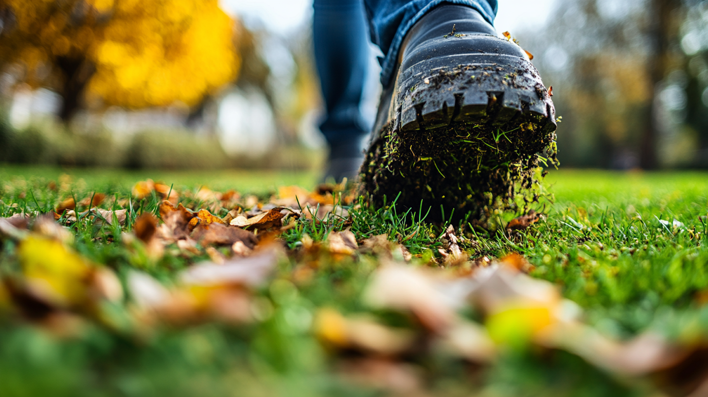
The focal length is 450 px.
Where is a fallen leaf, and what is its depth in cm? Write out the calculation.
Location: (361, 334)
Endpoints: (315, 323), (412, 344)
Size in the image = √((412 - 315)² + (344 - 323)²) = 99 px
Actual size ≈ 3.6 cm
Depth = focal length · actual size / size in the image = 450 · 3.6 / 99 = 16.4 cm
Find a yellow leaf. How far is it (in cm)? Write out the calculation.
Location: (54, 270)
Endpoints: (21, 243), (84, 297)
Size in the image = √((84 - 21)² + (297 - 243)²) = 83 px
Actual size ≈ 3.2 cm
Depth = focal length · actual size / size in the image = 450 · 3.2 / 83 = 17.3 cm
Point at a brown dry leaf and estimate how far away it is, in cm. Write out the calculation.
Location: (614, 351)
Endpoints: (538, 336), (681, 361)
Size in the image = √((681 - 538)² + (361 - 336)²) = 145 px
Actual size ≈ 5.2 cm
Depth = focal length · actual size / size in the image = 450 · 5.2 / 145 = 16.1 cm
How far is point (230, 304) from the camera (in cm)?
16.6
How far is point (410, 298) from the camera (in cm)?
16.7
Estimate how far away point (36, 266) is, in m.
0.179
